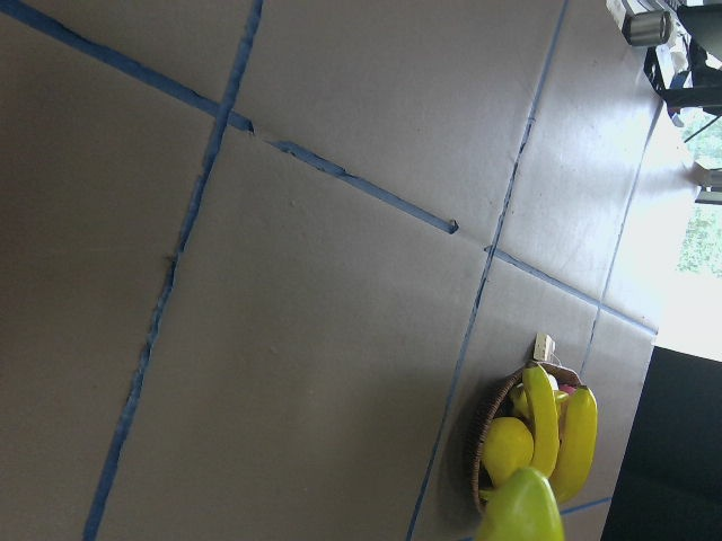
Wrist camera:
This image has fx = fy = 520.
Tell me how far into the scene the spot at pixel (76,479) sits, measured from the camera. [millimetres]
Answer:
I'd estimate 343 mm.
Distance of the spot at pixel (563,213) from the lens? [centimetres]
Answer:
About 77.0 cm.
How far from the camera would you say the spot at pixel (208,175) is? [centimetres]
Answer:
Its depth is about 37.0 cm.
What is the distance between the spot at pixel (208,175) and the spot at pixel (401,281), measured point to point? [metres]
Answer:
Approximately 0.238 m.
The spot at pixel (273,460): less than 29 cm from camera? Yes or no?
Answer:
no
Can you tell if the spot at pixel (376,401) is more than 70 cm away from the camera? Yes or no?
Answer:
no
